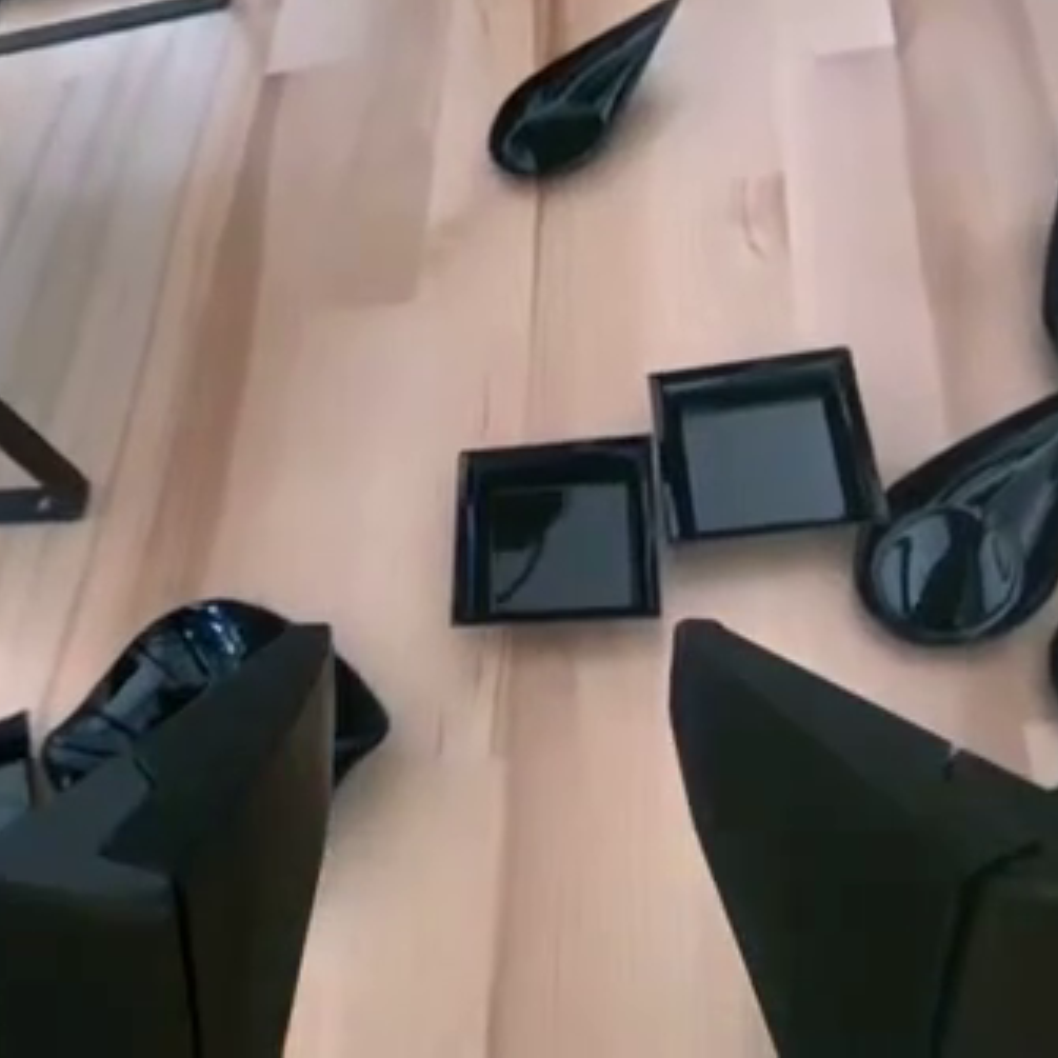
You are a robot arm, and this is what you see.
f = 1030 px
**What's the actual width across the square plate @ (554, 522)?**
Around 6.1 cm.

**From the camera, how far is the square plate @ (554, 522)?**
Around 32.8 cm.

